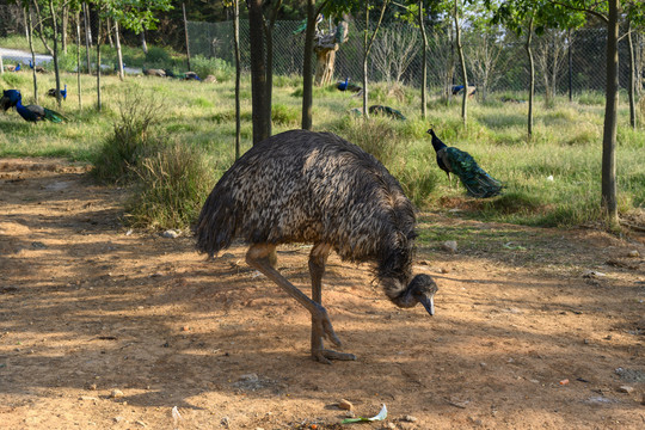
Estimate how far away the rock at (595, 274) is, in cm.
620.3
